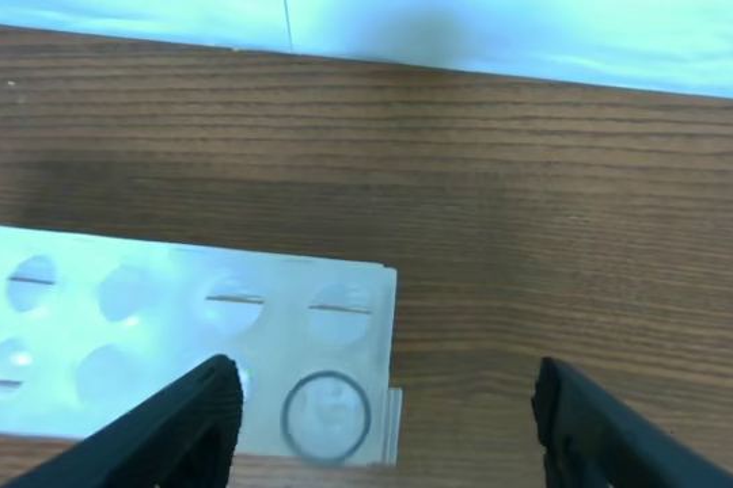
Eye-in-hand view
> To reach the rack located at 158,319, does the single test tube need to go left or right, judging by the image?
left
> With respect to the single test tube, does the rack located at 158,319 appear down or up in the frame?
up
